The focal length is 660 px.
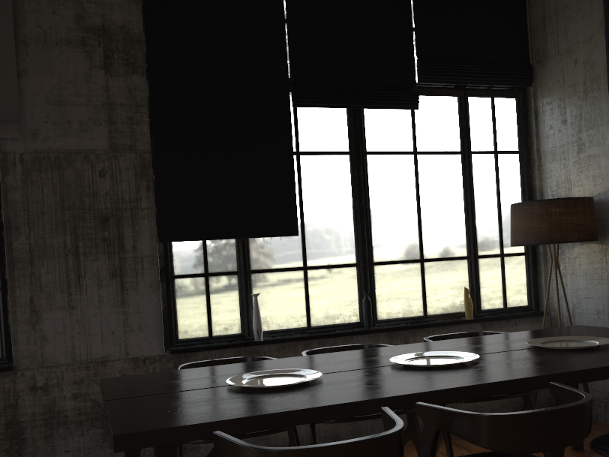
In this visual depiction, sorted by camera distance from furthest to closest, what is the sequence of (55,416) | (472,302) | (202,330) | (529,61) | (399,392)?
(529,61) → (472,302) → (202,330) → (55,416) → (399,392)

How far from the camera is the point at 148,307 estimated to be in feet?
17.8

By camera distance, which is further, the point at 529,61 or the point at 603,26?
the point at 529,61

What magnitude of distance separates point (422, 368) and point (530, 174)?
3771 millimetres

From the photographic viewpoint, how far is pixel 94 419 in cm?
522

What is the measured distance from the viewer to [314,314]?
235 inches

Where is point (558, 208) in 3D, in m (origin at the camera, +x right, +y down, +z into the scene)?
(2.17, -0.17, 5.66)

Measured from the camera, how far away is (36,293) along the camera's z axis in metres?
5.16

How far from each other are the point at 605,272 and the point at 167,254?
12.7ft

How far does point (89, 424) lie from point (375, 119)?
3.67 meters

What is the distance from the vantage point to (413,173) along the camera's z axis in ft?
21.0

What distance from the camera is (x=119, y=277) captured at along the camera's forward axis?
17.6 feet

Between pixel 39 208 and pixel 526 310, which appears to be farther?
pixel 526 310

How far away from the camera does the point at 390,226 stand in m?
6.29

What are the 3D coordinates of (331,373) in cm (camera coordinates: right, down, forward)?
(15, 82, 374)

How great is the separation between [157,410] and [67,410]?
251 cm

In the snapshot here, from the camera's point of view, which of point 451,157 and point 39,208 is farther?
point 451,157

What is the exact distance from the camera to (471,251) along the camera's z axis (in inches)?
257

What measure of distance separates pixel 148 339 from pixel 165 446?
273 centimetres

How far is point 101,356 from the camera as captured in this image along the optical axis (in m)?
5.27

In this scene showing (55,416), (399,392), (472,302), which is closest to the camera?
(399,392)

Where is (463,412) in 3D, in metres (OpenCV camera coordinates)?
(0.64, 0.74, 2.65)

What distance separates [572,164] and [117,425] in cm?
509
